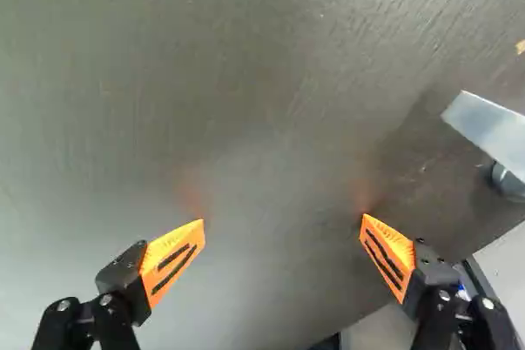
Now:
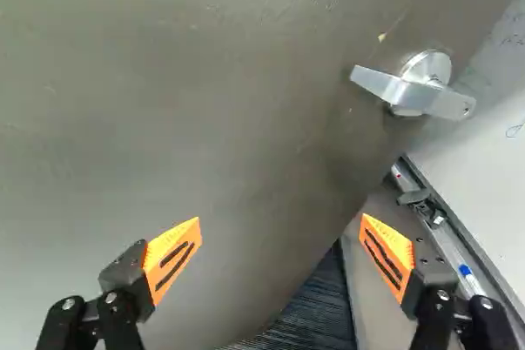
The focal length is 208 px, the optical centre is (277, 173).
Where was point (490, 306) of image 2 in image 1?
on the gripper
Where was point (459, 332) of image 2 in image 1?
on the gripper
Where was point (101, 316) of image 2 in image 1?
on the gripper
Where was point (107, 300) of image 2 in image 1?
on the gripper
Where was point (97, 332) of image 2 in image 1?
on the gripper
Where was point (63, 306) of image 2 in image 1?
on the gripper
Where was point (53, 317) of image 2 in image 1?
on the gripper
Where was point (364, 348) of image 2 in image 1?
out of view
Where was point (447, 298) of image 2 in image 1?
on the gripper
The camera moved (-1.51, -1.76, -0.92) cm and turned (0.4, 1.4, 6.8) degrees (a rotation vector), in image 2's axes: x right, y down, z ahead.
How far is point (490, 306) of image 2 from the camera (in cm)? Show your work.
In image 1: it moves with the camera, so can't triangulate
Depth ≈ 9.6 cm
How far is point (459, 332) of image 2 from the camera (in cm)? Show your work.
In image 1: it moves with the camera, so can't triangulate
Depth ≈ 10.3 cm
